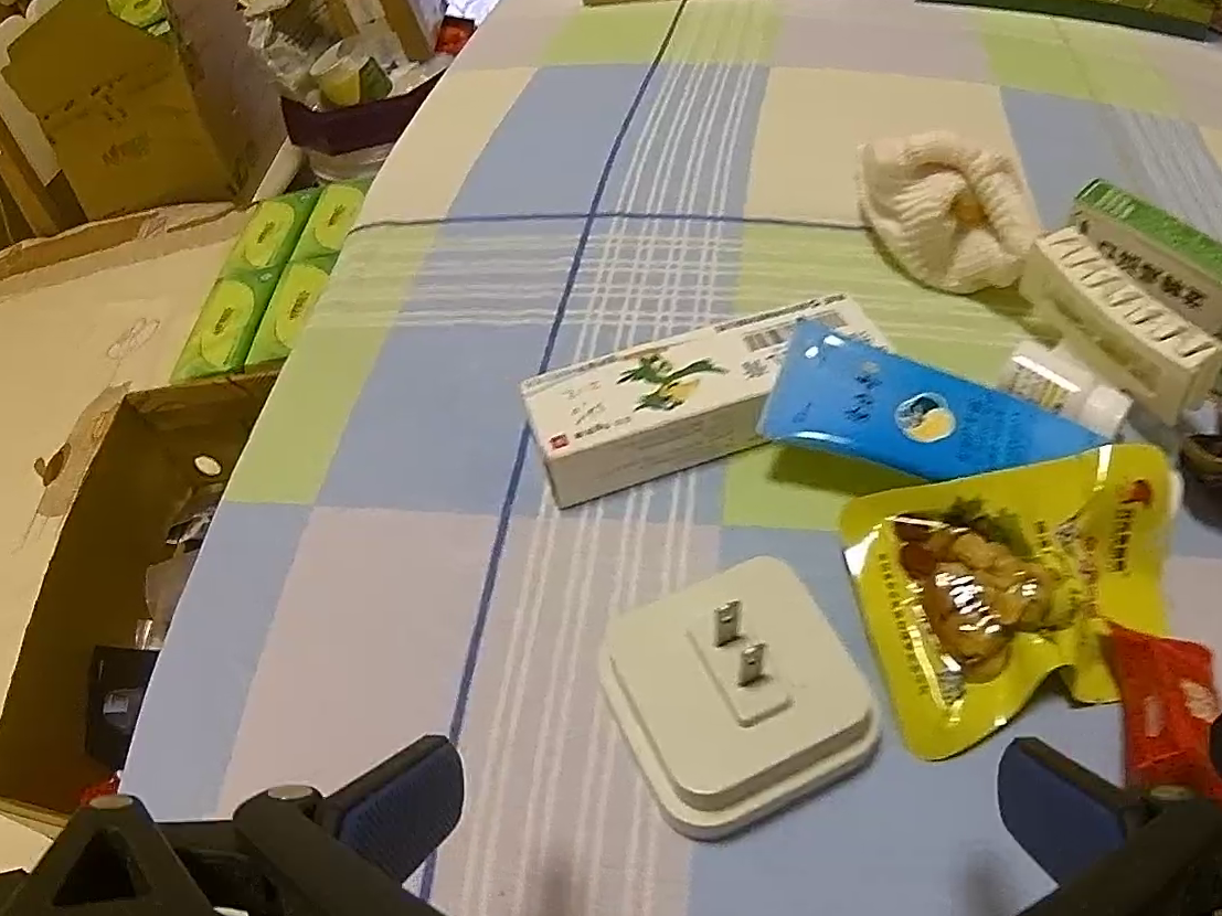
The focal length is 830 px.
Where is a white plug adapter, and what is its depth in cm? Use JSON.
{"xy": [739, 696], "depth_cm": 20.1}
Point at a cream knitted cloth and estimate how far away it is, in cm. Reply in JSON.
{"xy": [953, 213], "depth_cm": 31.2}
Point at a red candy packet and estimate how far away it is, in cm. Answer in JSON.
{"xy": [1161, 677], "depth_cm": 20.9}
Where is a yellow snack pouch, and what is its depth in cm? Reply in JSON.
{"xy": [989, 586], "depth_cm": 23.0}
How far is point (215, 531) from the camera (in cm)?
26.5
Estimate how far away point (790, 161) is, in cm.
38.7
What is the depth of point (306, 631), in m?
0.244
